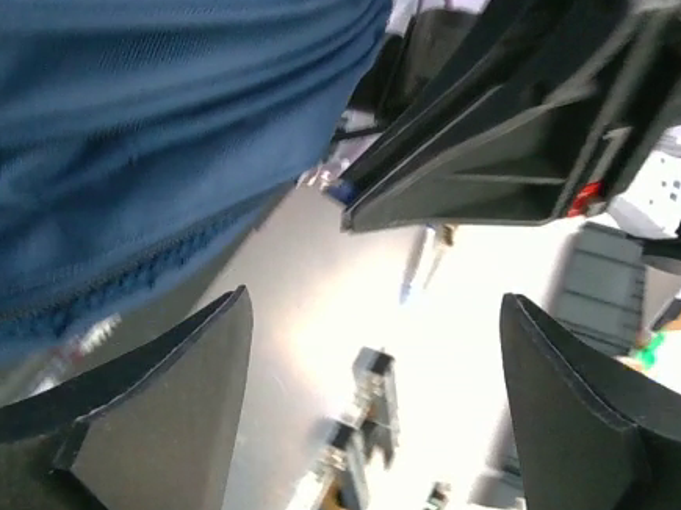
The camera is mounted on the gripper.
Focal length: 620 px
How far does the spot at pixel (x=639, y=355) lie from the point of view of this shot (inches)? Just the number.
101.4
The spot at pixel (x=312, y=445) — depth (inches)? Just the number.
28.2
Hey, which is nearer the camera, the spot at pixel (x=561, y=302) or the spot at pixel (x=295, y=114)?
spot at pixel (x=295, y=114)
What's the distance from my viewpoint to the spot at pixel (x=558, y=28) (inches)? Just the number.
6.9
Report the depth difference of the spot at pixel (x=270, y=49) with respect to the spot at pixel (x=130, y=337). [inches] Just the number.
-6.5
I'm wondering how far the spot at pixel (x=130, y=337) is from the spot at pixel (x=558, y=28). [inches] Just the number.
11.6
